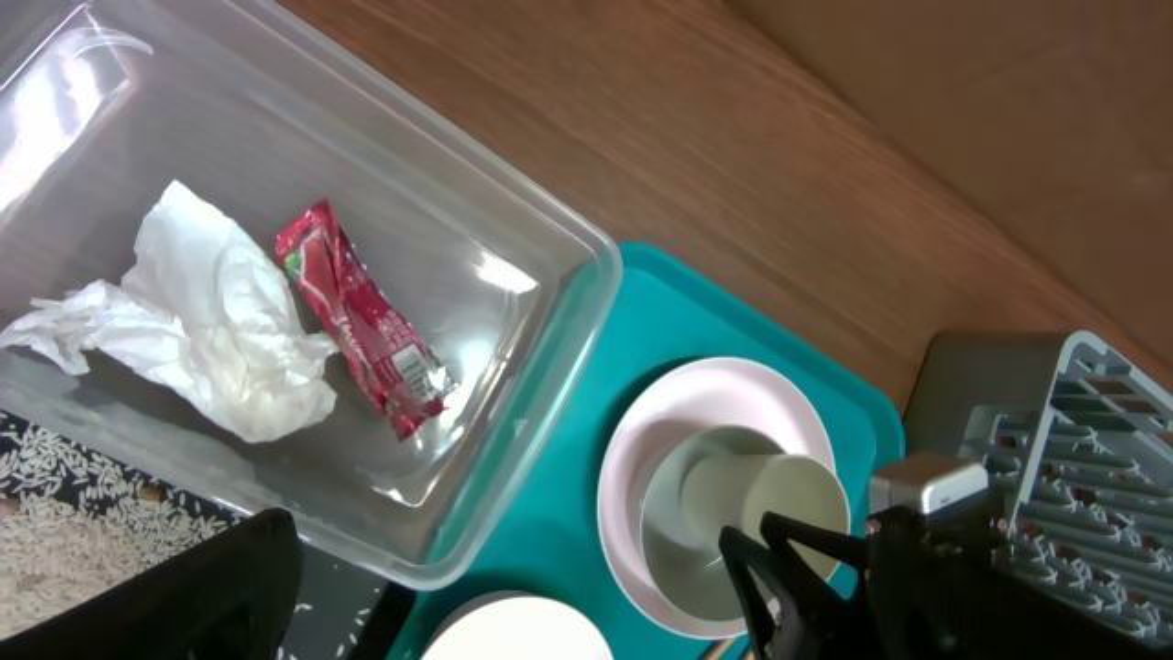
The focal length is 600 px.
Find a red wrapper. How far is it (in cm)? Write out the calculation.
Position in the image: (358, 314)
Edges: (292, 222), (430, 417)
Apparent size = √((430 - 292)² + (417 - 222)²) = 239 px
Physical size ≈ 12.9 cm
Distance from the camera = focal length · physical size / apparent size = 600 · 12.9 / 239 = 32.4 cm
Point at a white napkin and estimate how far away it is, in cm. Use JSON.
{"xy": [202, 330], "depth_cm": 28.7}
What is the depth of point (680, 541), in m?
0.399
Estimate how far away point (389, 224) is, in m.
0.357
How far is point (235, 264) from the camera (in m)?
0.308
